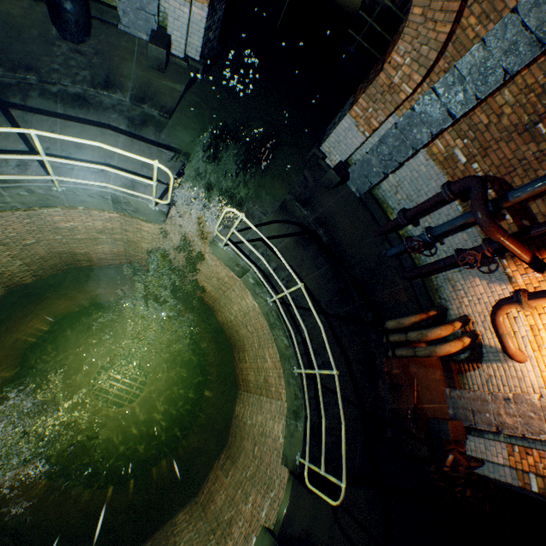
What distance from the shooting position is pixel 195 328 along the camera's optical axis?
13.6 m

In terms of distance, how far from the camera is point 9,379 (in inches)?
432

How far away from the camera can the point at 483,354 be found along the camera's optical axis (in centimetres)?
544

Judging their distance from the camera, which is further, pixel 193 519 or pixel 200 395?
pixel 200 395

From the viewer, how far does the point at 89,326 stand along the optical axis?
13.1 metres

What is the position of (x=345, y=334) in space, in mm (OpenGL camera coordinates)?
(1567, -1328, -5863)

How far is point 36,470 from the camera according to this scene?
1066 cm

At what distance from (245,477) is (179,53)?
9747mm

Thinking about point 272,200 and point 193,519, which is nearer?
point 272,200

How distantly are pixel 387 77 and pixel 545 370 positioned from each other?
5.78 m

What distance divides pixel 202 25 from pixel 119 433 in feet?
50.5

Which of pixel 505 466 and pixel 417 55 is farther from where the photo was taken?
pixel 505 466

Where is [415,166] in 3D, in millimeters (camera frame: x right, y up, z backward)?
(2895, 2152, -5531)

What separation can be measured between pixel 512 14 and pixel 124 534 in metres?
13.9

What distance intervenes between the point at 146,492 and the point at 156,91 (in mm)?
12980

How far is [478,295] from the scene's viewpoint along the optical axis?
17.8 ft

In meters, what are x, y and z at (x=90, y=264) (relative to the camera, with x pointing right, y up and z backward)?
(-5.71, 0.25, -8.55)

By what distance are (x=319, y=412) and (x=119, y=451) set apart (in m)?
11.9

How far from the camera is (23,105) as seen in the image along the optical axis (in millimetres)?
4562

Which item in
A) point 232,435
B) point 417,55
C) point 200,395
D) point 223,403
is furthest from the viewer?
point 200,395

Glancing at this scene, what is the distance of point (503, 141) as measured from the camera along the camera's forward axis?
4.39m

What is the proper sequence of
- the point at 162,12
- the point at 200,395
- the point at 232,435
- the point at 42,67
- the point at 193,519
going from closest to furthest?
the point at 42,67
the point at 162,12
the point at 193,519
the point at 232,435
the point at 200,395

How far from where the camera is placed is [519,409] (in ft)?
15.5
